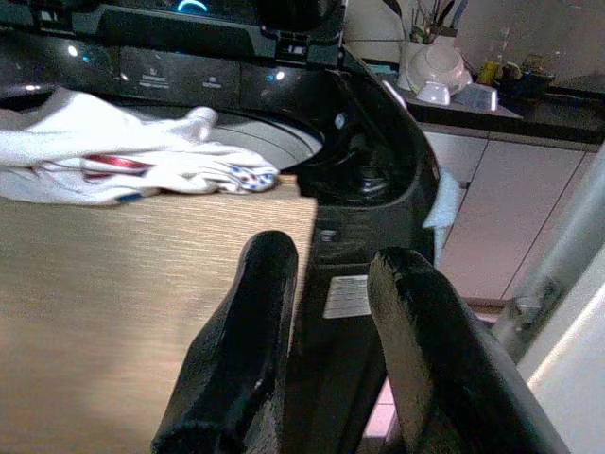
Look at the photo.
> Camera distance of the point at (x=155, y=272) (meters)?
The camera is 0.276 meters from the point at (x=155, y=272).
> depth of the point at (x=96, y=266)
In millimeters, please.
That's 270 millimeters.
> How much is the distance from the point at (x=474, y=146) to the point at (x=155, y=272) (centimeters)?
approx 87.1 centimeters
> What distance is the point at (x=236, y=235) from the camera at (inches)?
10.7 inches, roughly.
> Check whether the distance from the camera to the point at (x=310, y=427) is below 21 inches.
Yep
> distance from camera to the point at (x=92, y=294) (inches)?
It's roughly 11.0 inches from the lens.
